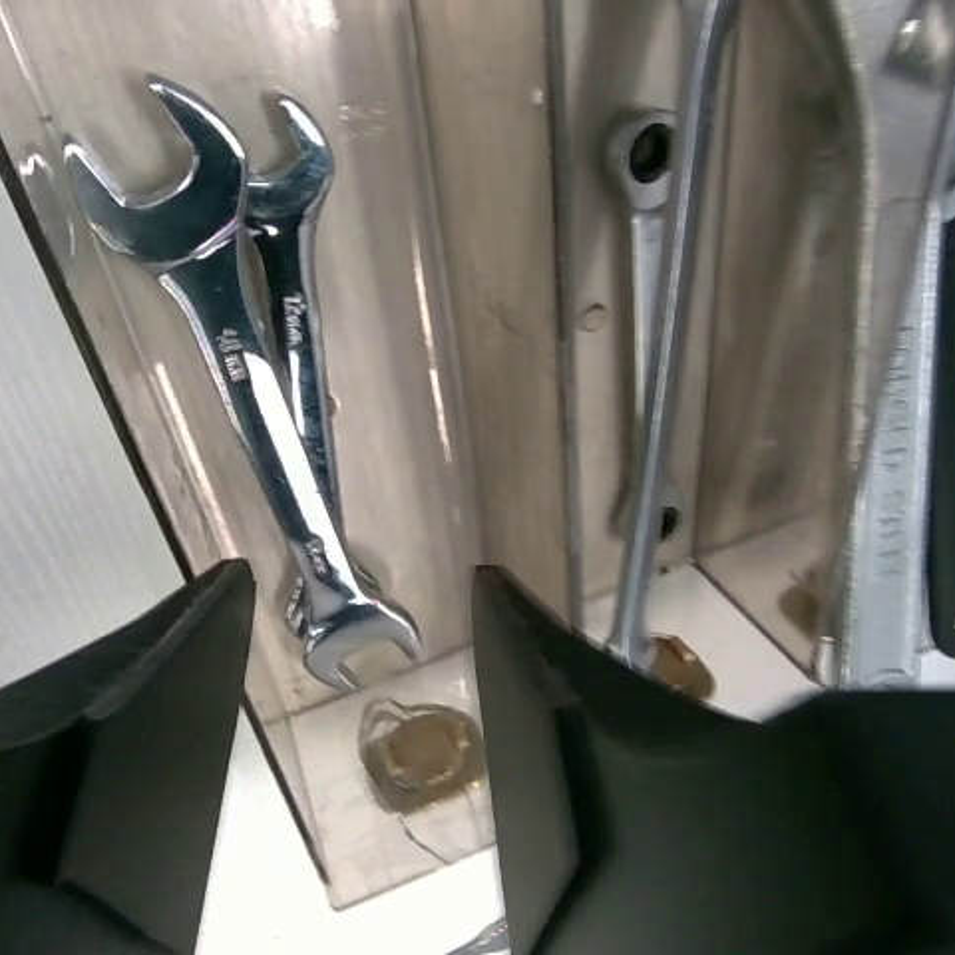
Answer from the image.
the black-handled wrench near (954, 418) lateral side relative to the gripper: right
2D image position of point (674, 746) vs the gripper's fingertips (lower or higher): lower
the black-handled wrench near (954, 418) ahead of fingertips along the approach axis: 67 millimeters
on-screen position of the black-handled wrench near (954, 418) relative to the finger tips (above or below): above
